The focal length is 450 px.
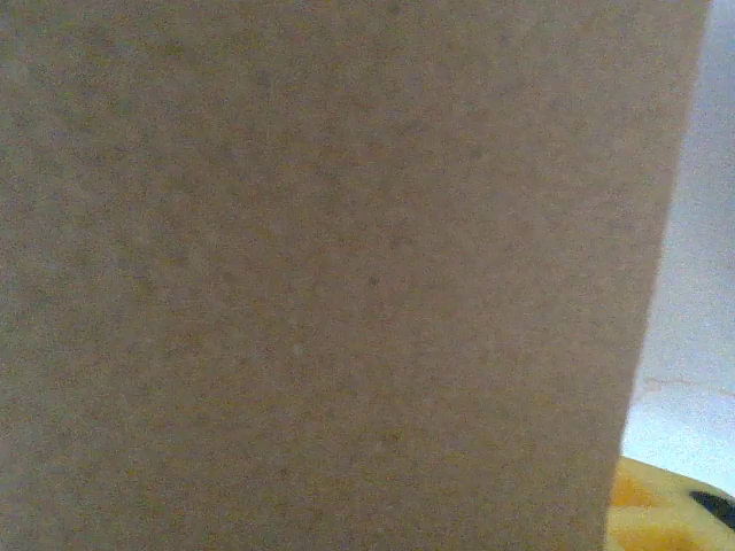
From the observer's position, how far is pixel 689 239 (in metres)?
0.106

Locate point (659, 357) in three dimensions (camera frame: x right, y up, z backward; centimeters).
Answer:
(8.2, -2.3, -12.5)

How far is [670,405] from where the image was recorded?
0.128 meters

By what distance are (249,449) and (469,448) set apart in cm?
2.2

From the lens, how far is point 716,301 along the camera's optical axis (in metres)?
0.106

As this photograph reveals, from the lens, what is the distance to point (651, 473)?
0.066m

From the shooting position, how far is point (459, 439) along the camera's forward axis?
0.047 meters

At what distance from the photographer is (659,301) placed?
0.390ft

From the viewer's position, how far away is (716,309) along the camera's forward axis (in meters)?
0.107

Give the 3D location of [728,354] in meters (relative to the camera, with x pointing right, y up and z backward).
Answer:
(0.088, -0.019, -0.108)

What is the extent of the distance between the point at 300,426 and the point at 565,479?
0.031 m

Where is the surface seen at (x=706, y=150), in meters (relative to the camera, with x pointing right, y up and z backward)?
(0.074, 0.027, -0.096)

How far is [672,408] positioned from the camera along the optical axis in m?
0.127

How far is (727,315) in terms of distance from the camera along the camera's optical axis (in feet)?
0.345

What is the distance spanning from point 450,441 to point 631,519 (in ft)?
0.095
